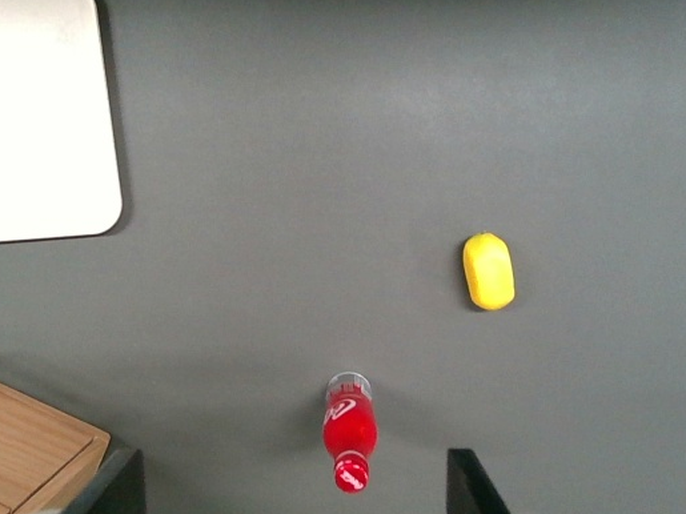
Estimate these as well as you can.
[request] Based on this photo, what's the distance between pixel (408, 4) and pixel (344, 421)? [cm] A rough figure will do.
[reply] 43cm.
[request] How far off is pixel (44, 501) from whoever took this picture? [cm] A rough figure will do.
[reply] 44cm.
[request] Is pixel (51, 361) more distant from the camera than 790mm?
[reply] No.
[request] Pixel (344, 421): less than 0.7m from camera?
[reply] Yes.
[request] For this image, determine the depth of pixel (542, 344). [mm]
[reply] 593mm.
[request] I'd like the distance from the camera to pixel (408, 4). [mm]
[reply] 549mm.
